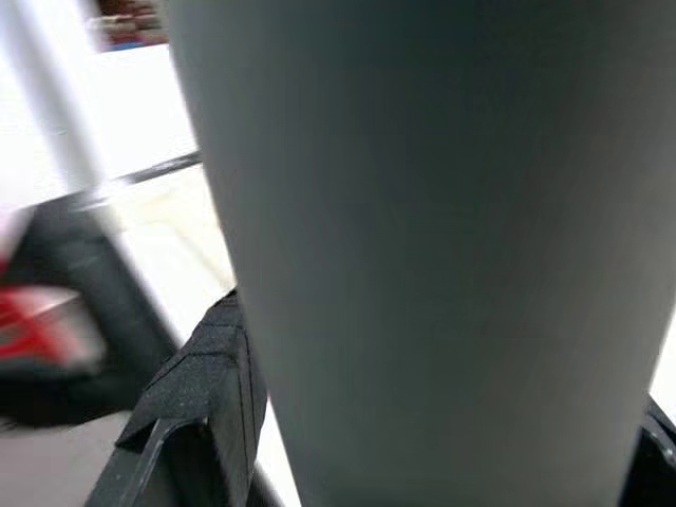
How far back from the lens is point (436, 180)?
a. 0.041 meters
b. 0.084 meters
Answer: a
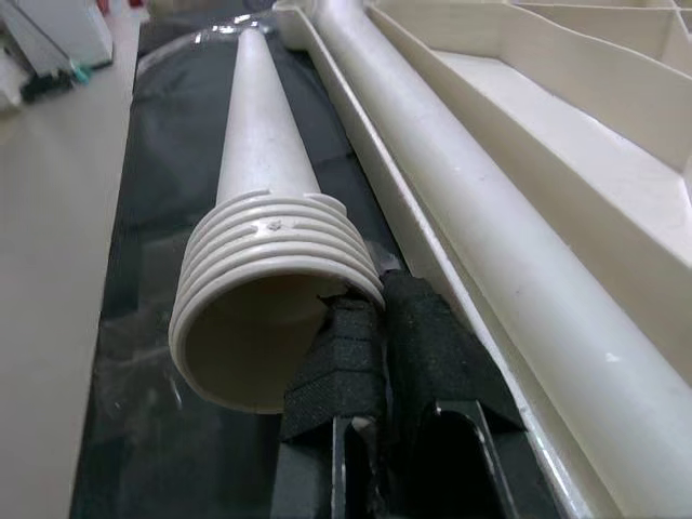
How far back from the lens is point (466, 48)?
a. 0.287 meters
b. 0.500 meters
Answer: a
